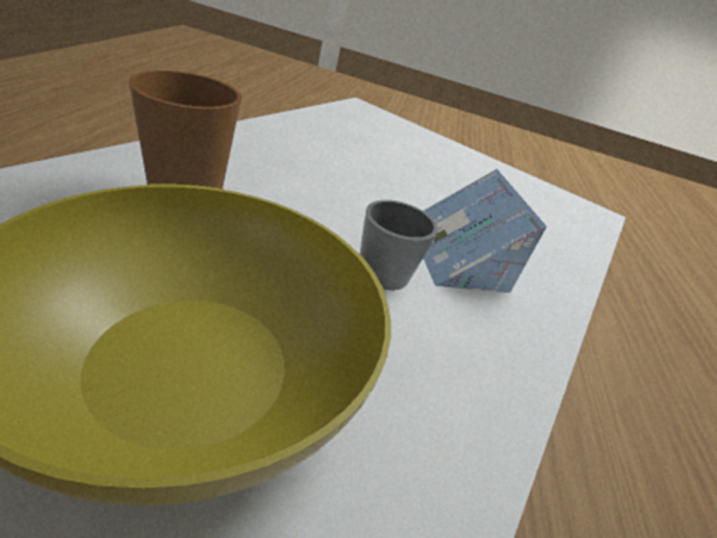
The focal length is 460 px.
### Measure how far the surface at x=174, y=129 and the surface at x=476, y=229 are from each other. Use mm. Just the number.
244

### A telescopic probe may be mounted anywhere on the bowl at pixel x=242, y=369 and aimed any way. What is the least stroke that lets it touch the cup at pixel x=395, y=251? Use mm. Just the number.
44

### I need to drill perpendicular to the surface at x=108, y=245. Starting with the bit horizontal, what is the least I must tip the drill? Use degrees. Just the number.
38

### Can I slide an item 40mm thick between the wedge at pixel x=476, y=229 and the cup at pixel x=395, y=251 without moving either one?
No.

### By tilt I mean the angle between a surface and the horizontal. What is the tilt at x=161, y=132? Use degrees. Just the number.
83

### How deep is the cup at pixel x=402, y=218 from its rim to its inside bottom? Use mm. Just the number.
43

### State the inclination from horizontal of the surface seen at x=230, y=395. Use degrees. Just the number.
0

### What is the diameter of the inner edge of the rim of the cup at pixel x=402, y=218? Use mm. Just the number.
49

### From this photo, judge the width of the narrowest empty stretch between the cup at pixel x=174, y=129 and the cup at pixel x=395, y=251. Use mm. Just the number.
110

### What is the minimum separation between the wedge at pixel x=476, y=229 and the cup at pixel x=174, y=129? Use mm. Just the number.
173

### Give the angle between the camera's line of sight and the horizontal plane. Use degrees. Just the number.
35

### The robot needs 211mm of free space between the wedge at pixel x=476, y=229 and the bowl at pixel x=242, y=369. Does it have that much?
No.

